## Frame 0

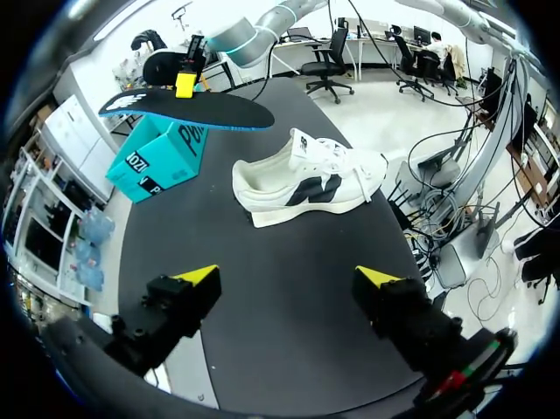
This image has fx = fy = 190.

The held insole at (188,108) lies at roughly 16.8 cm from the camera.
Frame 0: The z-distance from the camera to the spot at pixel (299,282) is 27.5 cm.
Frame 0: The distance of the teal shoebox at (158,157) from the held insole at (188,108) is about 29.2 cm.
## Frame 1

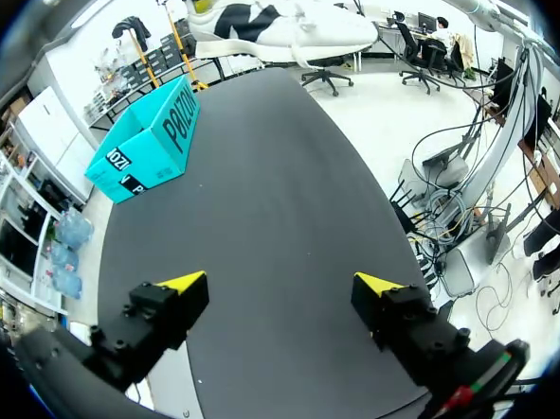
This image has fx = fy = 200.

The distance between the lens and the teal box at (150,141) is 35.1 cm.
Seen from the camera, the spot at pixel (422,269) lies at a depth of 72.3 cm.
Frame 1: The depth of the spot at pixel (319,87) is 208.7 cm.
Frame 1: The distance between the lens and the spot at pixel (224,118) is 57.4 cm.
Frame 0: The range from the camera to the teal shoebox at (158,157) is 37.4 cm.
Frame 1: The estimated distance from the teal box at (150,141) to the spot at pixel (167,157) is 6.1 cm.
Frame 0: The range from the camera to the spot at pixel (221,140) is 54.2 cm.
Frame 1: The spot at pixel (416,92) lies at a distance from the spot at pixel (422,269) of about 240.4 cm.
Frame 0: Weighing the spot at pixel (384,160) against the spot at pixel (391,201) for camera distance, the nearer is the spot at pixel (384,160).
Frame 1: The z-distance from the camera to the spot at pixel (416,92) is 182.1 cm.
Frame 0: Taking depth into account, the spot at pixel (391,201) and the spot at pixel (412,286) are 110.0 cm apart.
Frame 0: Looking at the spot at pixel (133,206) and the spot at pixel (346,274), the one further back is the spot at pixel (133,206).
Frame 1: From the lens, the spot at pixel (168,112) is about 40.9 cm away.
